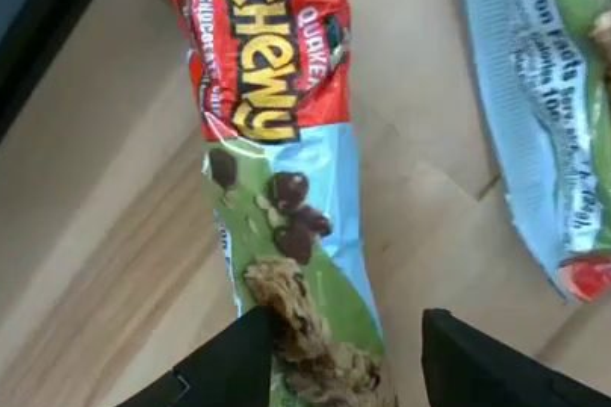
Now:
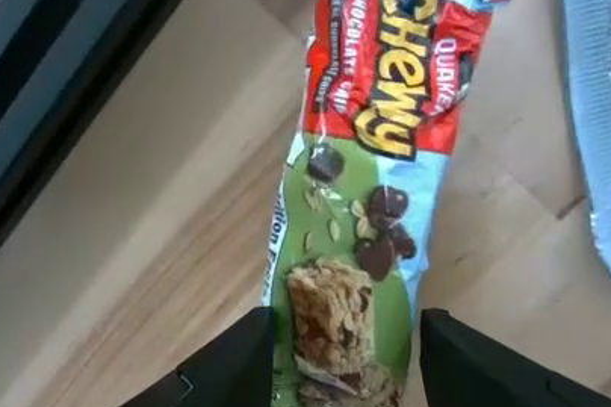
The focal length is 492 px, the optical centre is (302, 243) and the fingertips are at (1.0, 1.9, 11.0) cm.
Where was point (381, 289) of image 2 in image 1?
[310, 271]
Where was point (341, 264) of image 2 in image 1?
[271, 256]
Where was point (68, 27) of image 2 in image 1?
out of view
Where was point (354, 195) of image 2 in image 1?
[256, 190]
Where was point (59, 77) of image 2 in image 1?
out of view
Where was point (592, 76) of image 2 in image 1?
[497, 61]
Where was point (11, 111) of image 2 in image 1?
out of view
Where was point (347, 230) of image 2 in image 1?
[261, 223]
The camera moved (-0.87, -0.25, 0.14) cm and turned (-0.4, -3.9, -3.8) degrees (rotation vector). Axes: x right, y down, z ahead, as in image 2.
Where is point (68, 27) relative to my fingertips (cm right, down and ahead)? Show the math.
In image 1: out of view, so can't triangulate
Estimated depth ≈ 9.1 cm
Right of the camera = (x − centre x) × depth / focal length = (68 − 302) × 9.1 / 492 = -4.3 cm
Down from the camera = (y − centre y) × depth / focal length = (27 − 243) × 9.1 / 492 = -4.0 cm
Offset = (right, down, depth) − fingertips = (-4.3, -4.0, 9.1) − (1.0, 1.9, 11.0) = (-5.3, -5.9, -1.9) cm
Between the fingers? no
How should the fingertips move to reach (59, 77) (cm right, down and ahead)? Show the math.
In image 1: out of view, so can't triangulate
Estimated depth ≈ 9.4 cm
Right of the camera = (x − centre x) × depth / focal length = (59 − 302) × 9.4 / 492 = -4.6 cm
Down from the camera = (y − centre y) × depth / focal length = (77 − 243) × 9.4 / 492 = -3.2 cm
Offset = (right, down, depth) − fingertips = (-4.6, -3.2, 9.4) − (1.0, 1.9, 11.0) = (-5.6, -5.1, -1.6) cm
Between the fingers? no
